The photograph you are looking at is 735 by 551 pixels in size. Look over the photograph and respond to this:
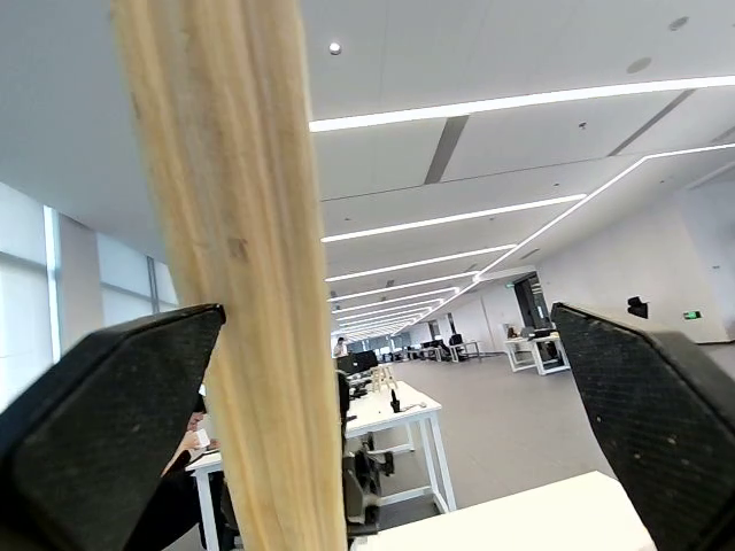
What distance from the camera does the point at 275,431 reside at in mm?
118

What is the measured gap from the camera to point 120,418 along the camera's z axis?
0.064m

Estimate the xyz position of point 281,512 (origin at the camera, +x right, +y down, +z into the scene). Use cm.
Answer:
(-3.7, 8.1, 12.9)

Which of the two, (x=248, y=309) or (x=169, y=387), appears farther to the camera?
(x=248, y=309)

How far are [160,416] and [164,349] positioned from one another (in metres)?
0.014

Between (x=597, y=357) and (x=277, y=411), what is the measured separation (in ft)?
0.312

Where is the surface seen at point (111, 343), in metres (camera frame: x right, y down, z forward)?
(-0.049, 0.009, 0.063)

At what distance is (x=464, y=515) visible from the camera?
0.690 metres

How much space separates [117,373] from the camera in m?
0.063

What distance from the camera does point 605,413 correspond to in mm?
75

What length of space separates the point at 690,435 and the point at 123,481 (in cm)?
9.9

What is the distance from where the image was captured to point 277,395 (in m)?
0.116

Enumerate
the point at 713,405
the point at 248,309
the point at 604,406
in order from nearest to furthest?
1. the point at 713,405
2. the point at 604,406
3. the point at 248,309

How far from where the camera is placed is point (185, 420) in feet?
0.272

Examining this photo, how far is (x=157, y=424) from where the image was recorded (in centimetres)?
7.3

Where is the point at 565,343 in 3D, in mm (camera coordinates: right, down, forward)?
(48, 13, 92)

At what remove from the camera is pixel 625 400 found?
2.71 inches

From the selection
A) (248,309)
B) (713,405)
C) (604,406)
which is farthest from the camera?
(248,309)

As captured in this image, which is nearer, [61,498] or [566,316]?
[61,498]

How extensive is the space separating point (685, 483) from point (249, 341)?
0.107m

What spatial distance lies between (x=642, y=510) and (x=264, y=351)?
3.95 inches

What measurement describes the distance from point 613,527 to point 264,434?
0.686 m

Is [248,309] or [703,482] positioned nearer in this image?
[703,482]
